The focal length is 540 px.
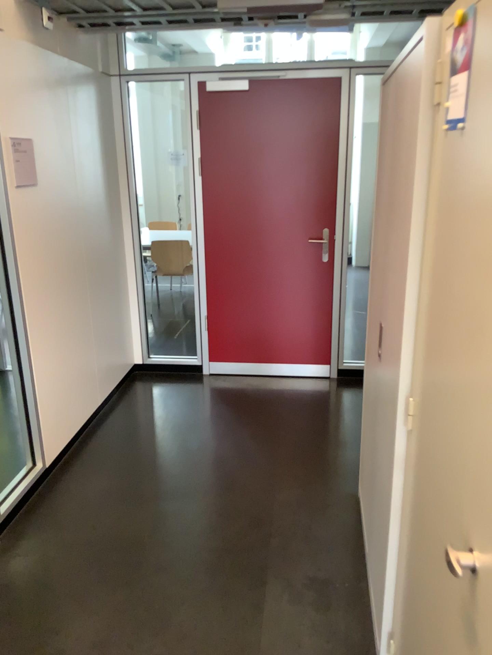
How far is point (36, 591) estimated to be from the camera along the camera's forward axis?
2094 millimetres

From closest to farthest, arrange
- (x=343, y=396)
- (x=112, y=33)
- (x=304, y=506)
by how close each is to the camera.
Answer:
(x=304, y=506) < (x=112, y=33) < (x=343, y=396)

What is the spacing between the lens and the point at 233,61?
345 centimetres

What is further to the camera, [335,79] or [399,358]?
[335,79]

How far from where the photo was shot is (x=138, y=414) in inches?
141

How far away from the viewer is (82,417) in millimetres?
3281

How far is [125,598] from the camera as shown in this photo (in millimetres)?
2051

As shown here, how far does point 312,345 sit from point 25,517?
2.31 meters

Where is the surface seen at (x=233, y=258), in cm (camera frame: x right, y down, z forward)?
(-9, -45, 394)

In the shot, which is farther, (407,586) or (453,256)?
(407,586)

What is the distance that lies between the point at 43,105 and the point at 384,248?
6.09 feet

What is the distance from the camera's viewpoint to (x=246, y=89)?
11.8 feet

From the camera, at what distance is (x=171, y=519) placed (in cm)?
251

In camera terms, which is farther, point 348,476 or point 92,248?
point 92,248

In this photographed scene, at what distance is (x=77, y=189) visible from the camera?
3.12 meters

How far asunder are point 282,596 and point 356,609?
28 cm

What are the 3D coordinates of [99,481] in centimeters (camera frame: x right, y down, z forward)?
(-75, 83, 281)

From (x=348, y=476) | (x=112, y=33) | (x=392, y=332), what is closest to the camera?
(x=392, y=332)

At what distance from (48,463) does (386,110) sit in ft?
7.56

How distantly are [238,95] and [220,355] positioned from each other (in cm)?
187

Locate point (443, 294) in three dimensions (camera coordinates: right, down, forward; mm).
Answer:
(400, -53, 1092)

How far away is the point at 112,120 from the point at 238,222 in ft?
3.51

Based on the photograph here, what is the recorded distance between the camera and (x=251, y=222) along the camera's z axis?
151 inches
